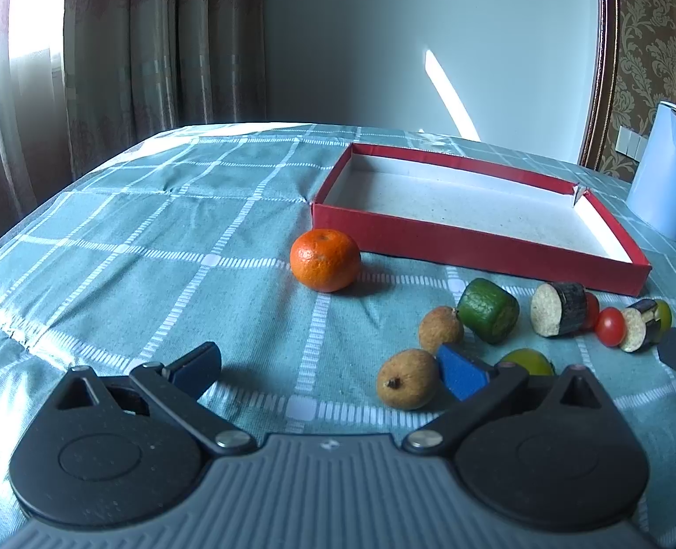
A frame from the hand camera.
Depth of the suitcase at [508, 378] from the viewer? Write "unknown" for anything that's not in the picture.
unknown
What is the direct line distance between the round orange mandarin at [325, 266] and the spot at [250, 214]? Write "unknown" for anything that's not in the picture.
126 mm
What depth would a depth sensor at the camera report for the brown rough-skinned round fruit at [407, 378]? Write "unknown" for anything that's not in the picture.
134 mm
